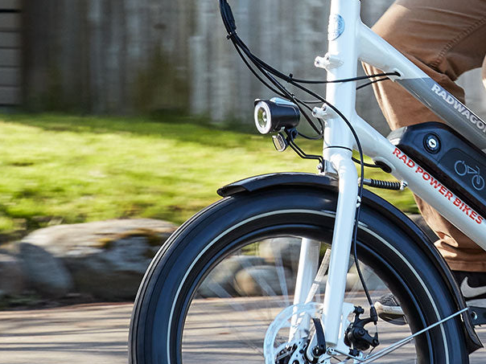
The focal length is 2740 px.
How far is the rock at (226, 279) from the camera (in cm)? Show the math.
Endpoints: (198, 296), (264, 260)
Actual span ≈ 15.7 cm
Span in the image = √((264 − 198)² + (296 − 260)²) = 75 px
Depth = focal length × actual span ÷ span in the image = 2740 × 15.7 ÷ 75 = 573.6 cm
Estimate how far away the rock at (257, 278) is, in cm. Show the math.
Endpoints: (233, 281), (282, 280)
Actual span ≈ 10.3 cm
Span in the image = √((282 − 233)² + (281 − 280)²) = 49 px
Depth = focal length × actual span ÷ span in the image = 2740 × 10.3 ÷ 49 = 576.0 cm
